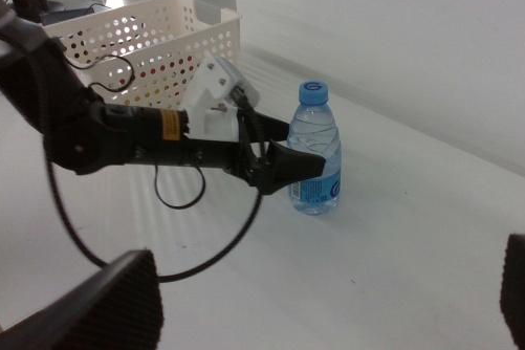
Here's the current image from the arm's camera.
The along-axis distance from the fingertips to the bottle works out to 399mm.
The blue cap has a depth from the camera of 511mm.
To line the gripper up with the blue cap, it needs to move 8mm left.
